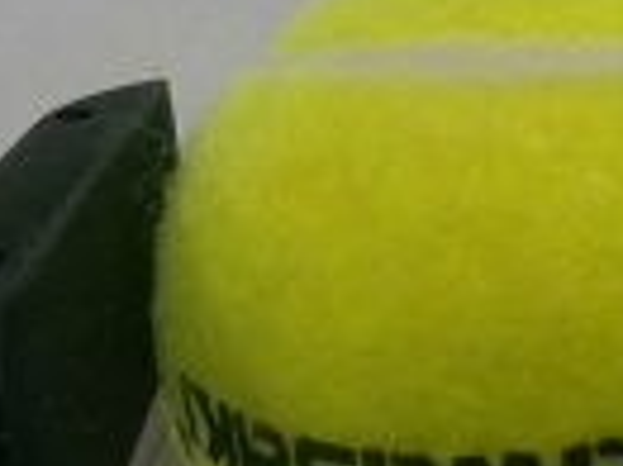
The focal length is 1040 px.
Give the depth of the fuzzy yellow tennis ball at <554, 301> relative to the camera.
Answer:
2.3 in
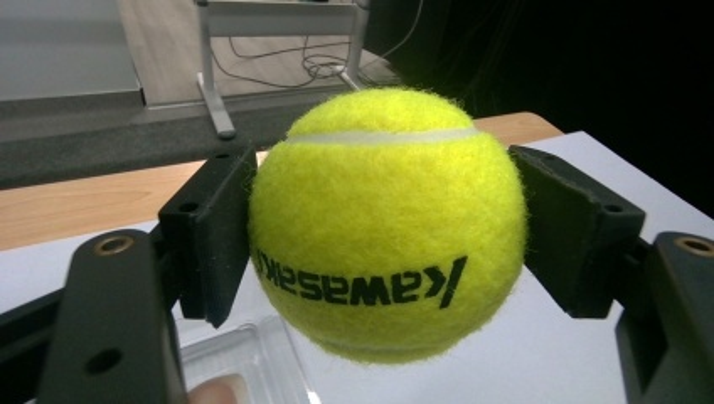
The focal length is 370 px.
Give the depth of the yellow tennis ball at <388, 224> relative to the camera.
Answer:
2.9 in
